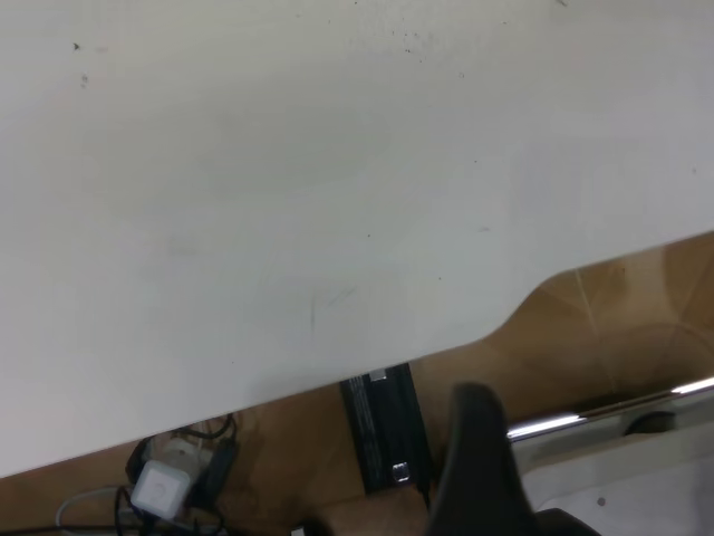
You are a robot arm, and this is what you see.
Find the bare tabletop and give the pixel.

[278, 201]

Estimate depth: the spot at pixel [45, 440]. Use a full sentence.

From the look of it, the spot at pixel [45, 440] is 15.2 in from the camera.

